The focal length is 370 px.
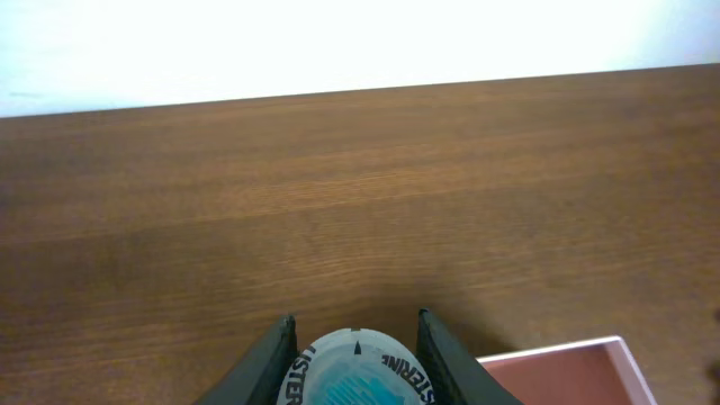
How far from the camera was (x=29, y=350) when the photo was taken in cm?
25.6

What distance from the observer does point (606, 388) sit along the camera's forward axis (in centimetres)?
19.0

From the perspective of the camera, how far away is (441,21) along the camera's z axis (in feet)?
1.18

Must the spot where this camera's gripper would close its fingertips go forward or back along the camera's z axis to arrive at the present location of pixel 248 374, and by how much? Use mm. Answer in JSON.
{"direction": "back", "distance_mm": 31}

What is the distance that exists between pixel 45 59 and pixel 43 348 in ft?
0.81

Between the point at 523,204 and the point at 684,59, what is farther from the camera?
the point at 684,59

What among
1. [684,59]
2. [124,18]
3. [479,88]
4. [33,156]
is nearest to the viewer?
[124,18]

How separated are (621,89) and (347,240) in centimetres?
39.3

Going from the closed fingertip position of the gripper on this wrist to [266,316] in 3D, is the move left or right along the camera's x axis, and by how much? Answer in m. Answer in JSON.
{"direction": "left", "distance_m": 0.071}

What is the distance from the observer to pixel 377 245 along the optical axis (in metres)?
0.32

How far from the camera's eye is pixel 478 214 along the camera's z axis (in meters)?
0.34

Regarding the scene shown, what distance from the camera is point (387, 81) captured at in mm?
412

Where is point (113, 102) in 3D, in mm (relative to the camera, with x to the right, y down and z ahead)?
(-256, -104, 374)

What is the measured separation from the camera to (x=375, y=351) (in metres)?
0.07

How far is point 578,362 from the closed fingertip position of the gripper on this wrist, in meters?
0.17

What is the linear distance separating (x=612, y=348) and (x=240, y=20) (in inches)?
14.33

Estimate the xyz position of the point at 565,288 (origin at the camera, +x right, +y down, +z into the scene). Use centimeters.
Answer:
(17.1, 7.1, 30.3)

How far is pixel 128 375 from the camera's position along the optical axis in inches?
9.91

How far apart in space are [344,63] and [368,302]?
243 mm

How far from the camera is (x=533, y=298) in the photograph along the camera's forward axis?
298 mm

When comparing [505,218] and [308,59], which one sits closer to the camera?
[505,218]

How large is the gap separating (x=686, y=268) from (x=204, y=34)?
47.9 centimetres

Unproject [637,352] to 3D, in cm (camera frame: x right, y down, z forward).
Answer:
(21.3, 11.5, 27.9)

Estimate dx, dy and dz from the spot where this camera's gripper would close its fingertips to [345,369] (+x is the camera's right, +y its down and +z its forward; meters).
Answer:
(-0.002, -0.001, -0.023)

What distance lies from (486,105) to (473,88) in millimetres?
29

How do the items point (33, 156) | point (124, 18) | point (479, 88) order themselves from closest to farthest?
point (124, 18) → point (33, 156) → point (479, 88)
